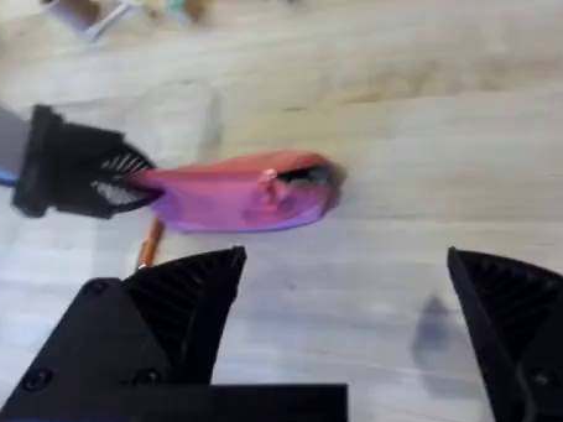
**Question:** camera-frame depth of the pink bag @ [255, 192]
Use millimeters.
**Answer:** 430 millimeters from the camera.

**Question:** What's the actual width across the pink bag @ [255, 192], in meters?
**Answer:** Best guess: 0.080 meters.

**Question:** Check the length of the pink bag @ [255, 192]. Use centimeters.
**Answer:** Maybe 20.3 centimeters.

